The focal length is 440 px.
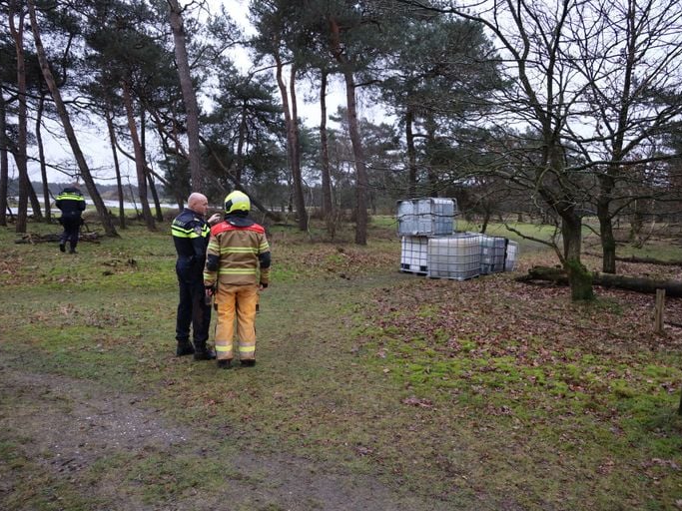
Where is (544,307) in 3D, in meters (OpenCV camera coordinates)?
(4.11, 1.06, 8.91)

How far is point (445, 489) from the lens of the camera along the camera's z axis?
3.09 metres

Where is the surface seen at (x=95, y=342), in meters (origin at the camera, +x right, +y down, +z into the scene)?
(-3.31, 1.18, 5.87)

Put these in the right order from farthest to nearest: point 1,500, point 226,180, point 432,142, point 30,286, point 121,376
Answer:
point 226,180 > point 432,142 > point 30,286 > point 121,376 > point 1,500

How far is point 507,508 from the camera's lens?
2.93m

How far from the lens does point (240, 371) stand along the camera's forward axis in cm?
505

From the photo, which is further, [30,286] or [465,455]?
[30,286]

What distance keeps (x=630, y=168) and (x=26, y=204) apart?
19327 millimetres

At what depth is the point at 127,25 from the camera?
1422cm

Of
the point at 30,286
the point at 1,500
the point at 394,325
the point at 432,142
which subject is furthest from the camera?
the point at 432,142

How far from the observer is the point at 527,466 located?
3.43m

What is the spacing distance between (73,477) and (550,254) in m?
21.9

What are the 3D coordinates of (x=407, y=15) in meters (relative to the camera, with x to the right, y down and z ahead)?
(1.42, -5.12, 9.39)

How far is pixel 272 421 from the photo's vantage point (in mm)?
3914

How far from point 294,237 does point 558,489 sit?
1774 cm

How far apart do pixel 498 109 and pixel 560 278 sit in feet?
17.6

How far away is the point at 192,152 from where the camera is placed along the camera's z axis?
1221 cm

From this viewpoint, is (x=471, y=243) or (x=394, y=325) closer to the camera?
(x=394, y=325)

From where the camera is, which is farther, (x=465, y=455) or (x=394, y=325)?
(x=394, y=325)

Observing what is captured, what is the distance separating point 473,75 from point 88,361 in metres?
7.81

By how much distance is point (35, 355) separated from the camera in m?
5.28

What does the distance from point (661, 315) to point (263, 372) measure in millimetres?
6555

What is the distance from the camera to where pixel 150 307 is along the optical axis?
319 inches
